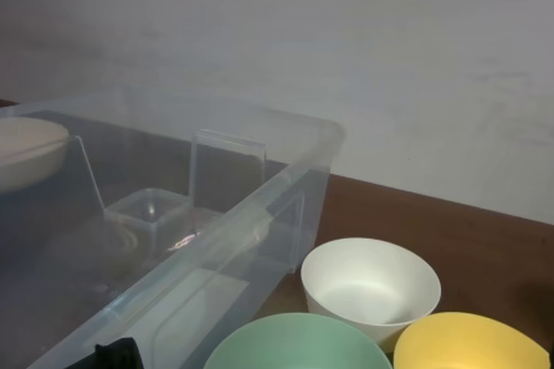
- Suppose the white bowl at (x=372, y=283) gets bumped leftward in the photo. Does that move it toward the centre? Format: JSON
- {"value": "yes"}
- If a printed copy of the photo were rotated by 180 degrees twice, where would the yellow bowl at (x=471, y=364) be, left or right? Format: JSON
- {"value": "right"}
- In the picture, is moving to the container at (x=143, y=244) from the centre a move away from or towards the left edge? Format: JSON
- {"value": "towards"}
